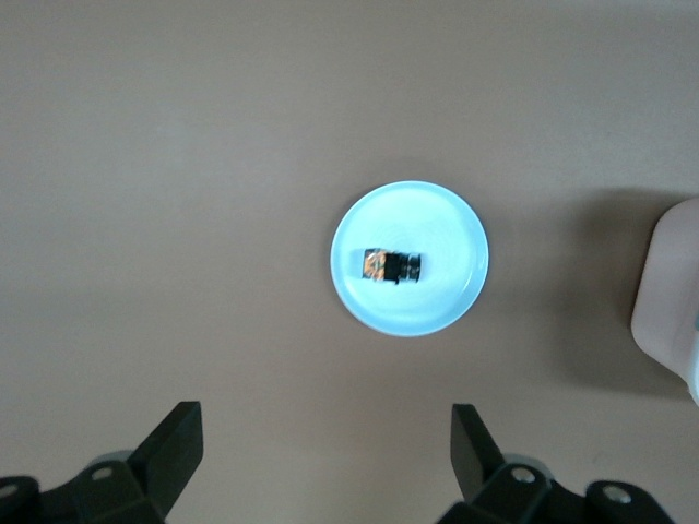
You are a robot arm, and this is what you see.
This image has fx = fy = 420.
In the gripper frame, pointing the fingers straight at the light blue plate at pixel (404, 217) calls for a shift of 71 millimeters right and 90 millimeters up.
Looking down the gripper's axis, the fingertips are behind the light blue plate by 352 millimeters.
